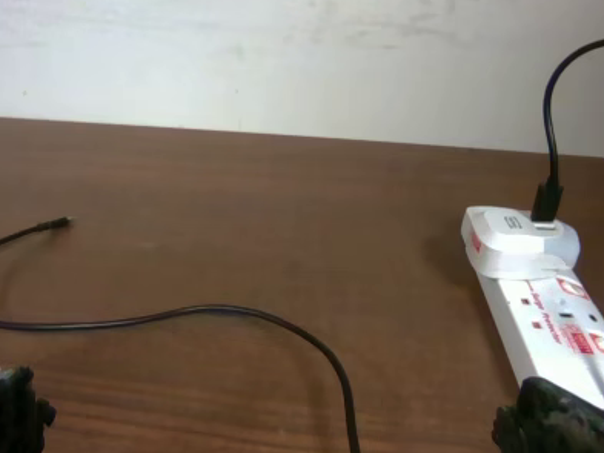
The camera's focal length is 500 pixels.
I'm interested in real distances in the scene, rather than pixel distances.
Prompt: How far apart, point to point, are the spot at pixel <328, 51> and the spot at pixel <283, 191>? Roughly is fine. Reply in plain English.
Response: Somewhere around 0.18 m.

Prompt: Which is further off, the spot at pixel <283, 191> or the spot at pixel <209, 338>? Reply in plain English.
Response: The spot at pixel <283, 191>.

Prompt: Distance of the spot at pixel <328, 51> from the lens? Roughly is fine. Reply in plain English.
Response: I'd say 0.56 m.

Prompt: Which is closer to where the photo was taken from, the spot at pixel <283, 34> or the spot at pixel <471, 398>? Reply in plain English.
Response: The spot at pixel <471, 398>, it seems.

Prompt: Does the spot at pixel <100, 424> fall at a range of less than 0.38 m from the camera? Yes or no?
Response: Yes.

